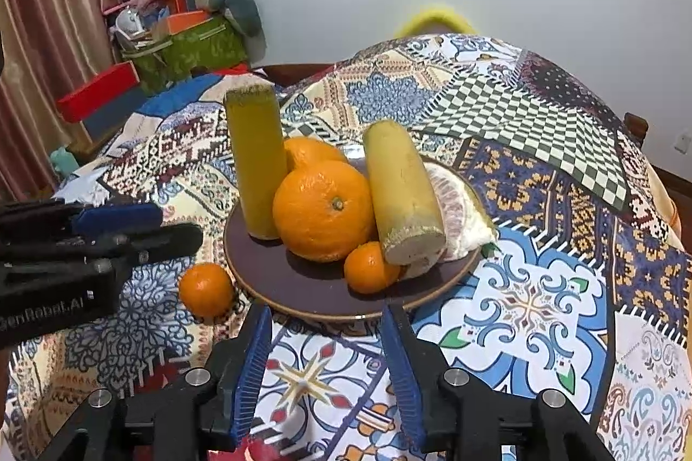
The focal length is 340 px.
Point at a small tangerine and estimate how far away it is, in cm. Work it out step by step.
Position in the image: (205, 289)
Endpoints: (193, 265), (218, 315)
Apparent size = √((218 - 193)² + (315 - 265)²) = 56 px
Physical size ≈ 3.6 cm
Distance from the camera = focal length × physical size / apparent size = 340 × 3.6 / 56 = 21.9 cm
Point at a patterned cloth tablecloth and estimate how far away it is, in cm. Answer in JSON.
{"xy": [539, 307], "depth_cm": 17.3}
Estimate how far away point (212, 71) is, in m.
1.06
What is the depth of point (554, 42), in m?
0.92
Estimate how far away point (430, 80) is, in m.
0.44
